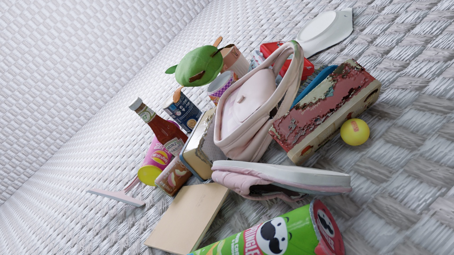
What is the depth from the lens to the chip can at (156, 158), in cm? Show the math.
Edges: (163, 146), (145, 184)
Physical span across the line of sight ~ 11.9 cm
Span in pixels = sqrt((163 - 145)**2 + (184 - 146)**2) = 42 px
Focal length ~ 330 px
Distance from the camera = focal length * physical span / span in pixels = 330 * 11.9 / 42 = 93.5 cm
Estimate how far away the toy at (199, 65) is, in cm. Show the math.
Edges: (173, 102), (233, 44)
Physical span across the line of sight ~ 22.2 cm
Span in pixels = sqrt((233 - 173)**2 + (102 - 44)**2) = 83 px
Distance from the camera = focal length * physical span / span in pixels = 330 * 22.2 / 83 = 88.3 cm
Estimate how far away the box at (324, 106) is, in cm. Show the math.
Edges: (283, 149), (369, 73)
Physical span across the line of sight ~ 17.8 cm
Span in pixels = sqrt((369 - 283)**2 + (149 - 73)**2) = 115 px
Distance from the camera = focal length * physical span / span in pixels = 330 * 17.8 / 115 = 51.1 cm
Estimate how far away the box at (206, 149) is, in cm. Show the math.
Edges: (215, 106), (202, 181)
Physical span across the line of sight ~ 16.4 cm
Span in pixels = sqrt((215 - 202)**2 + (181 - 106)**2) = 76 px
Distance from the camera = focal length * physical span / span in pixels = 330 * 16.4 / 76 = 71.2 cm
